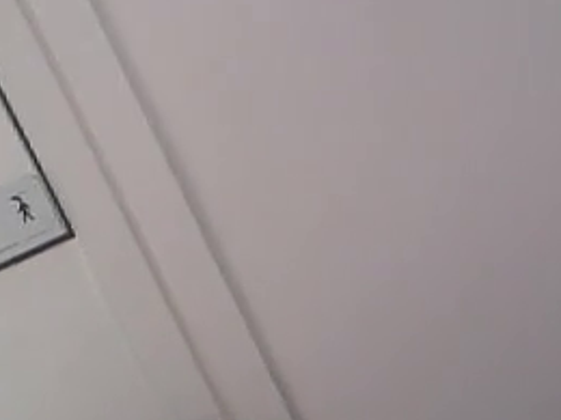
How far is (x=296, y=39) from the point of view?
0.961m

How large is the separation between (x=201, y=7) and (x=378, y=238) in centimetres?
26.8

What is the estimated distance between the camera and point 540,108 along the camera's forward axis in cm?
96.6

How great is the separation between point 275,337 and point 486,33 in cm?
34.4

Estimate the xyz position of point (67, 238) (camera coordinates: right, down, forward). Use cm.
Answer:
(-20.5, 2.7, 101.2)

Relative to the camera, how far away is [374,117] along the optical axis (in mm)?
974

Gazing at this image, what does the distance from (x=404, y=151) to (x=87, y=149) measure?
0.295 meters

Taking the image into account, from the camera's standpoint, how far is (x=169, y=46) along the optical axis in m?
0.967

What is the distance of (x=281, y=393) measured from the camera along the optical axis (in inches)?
41.01

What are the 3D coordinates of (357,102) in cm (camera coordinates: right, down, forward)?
(6.9, -9.8, 97.2)

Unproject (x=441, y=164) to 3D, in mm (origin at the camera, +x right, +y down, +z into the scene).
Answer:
(146, -41, 981)

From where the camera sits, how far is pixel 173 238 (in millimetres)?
1007

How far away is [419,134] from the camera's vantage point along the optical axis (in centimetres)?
97.6

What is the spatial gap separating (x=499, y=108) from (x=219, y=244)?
0.285 m

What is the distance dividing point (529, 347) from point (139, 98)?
435 millimetres

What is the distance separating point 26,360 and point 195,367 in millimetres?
168

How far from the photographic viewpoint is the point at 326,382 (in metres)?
1.038

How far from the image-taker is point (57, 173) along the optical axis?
997 mm
